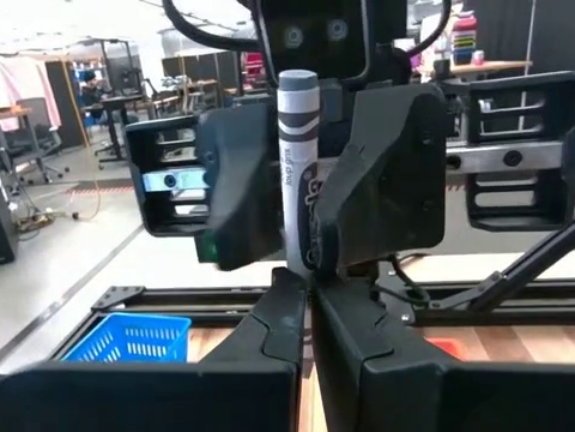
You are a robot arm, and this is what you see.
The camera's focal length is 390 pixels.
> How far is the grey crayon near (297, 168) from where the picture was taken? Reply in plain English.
Approximately 0.096 m.
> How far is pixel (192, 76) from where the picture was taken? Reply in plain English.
Approximately 5.162 m.
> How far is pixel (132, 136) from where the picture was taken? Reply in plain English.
Approximately 0.177 m.
